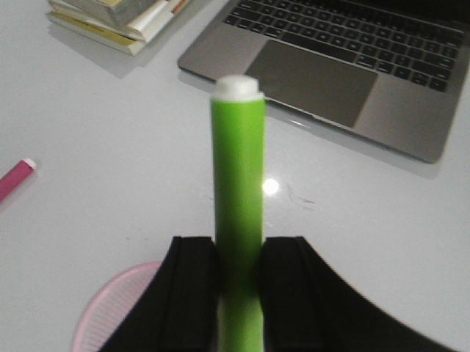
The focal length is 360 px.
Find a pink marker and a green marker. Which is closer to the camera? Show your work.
Pink marker: at (23, 169), depth: about 36.4 cm
Green marker: at (237, 103), depth: about 8.7 cm
Compare the depths: 8.7 < 36.4
Closer to the camera: green marker
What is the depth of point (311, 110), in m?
0.39
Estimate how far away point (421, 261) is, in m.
0.31
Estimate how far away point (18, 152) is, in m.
0.39
